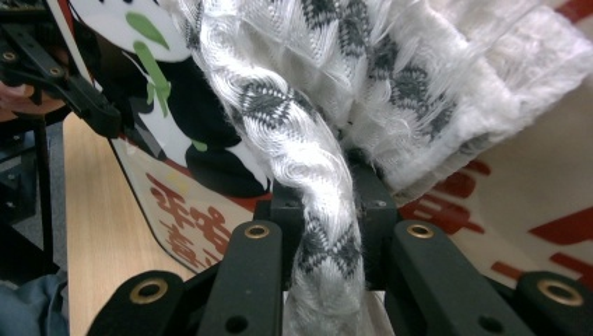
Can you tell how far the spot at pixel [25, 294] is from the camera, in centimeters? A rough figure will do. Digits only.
33
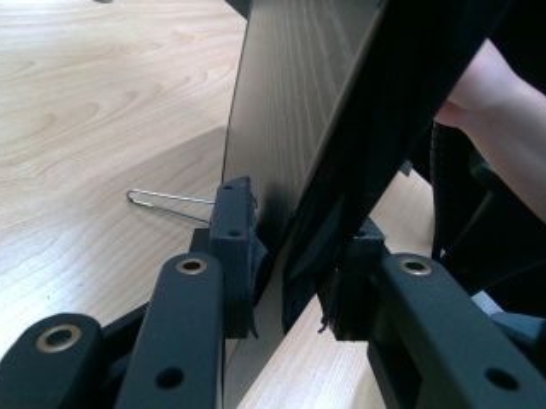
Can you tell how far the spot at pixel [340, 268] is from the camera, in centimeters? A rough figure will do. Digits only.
8
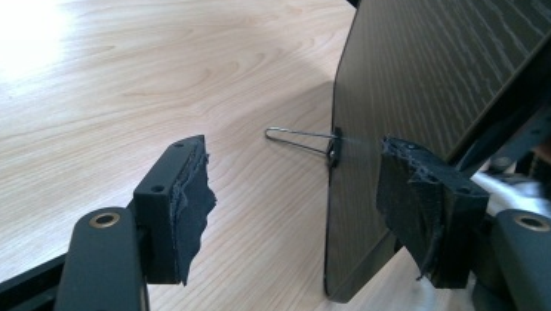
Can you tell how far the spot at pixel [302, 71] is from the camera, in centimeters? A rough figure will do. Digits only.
42
